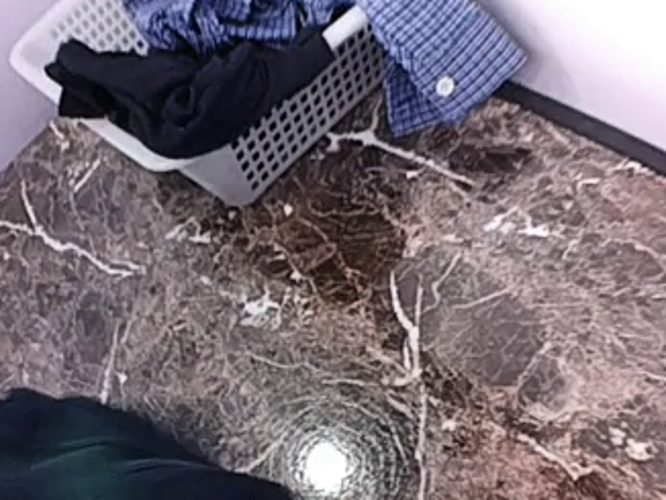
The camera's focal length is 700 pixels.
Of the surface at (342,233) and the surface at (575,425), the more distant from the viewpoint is the surface at (342,233).
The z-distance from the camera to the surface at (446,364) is 16 inches.
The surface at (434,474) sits 15 inches from the camera.
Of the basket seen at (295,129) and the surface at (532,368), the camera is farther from the basket seen at (295,129).
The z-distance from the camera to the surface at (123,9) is 25 inches.
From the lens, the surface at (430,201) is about 19 inches away.
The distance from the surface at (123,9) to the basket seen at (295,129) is 11 inches.
